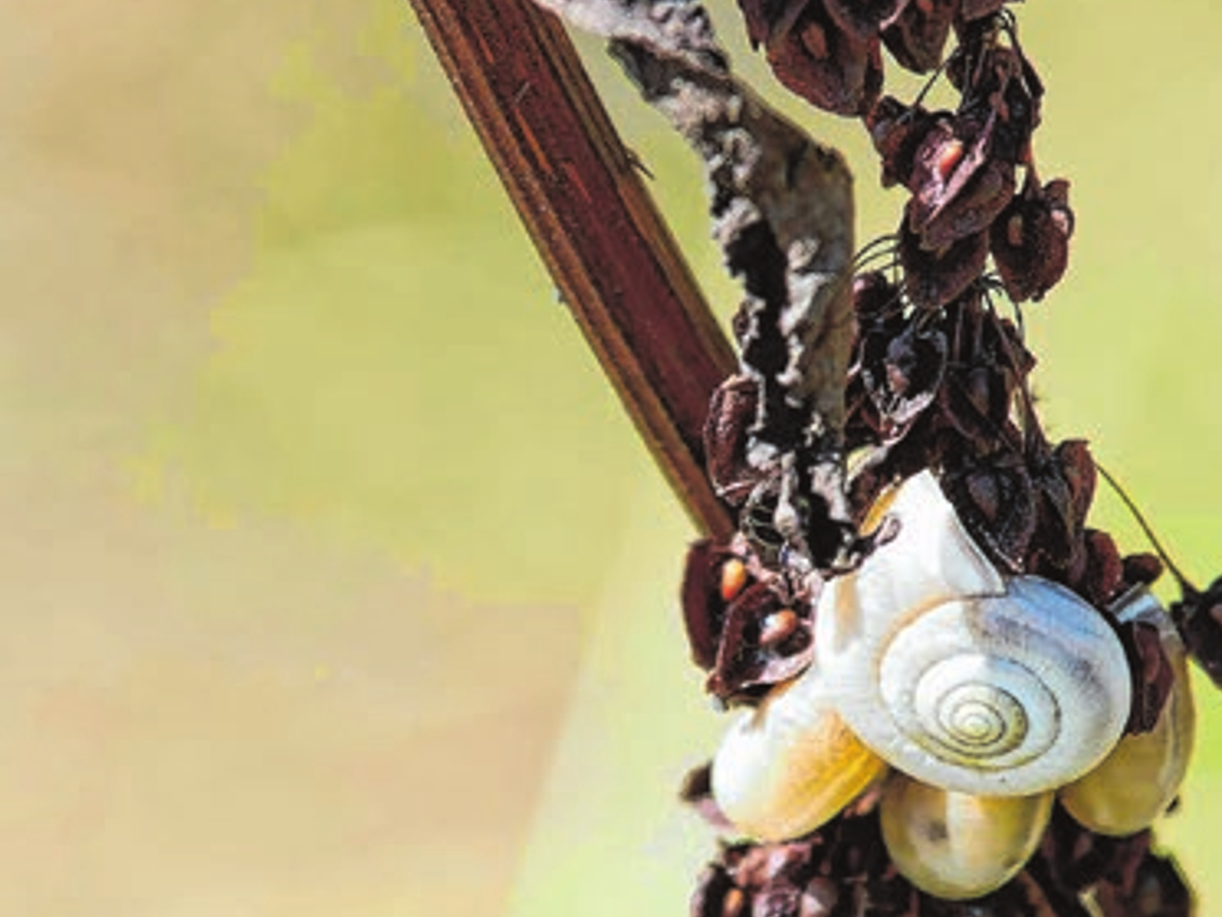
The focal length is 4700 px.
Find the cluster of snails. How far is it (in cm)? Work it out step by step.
Pixel: (954, 711)
Opposite edges: (727, 728), (1190, 698)
Span in pixels = √((1190 - 727)² + (728 - 698)²) = 464 px
Actual span ≈ 2.0 cm
Depth = focal length × actual span / span in pixels = 4700 × 2.0 / 464 = 20.3 cm
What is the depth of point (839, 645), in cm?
19.9
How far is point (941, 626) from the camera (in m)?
0.20
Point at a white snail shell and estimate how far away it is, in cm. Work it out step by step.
Pixel: (970, 662)
Opposite edges: (849, 576), (1102, 757)
Span in pixels = √((1102 - 849)² + (757 - 576)²) = 311 px
Actual span ≈ 1.3 cm
Depth = focal length × actual span / span in pixels = 4700 × 1.3 / 311 = 19.6 cm
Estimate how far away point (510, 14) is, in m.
0.20
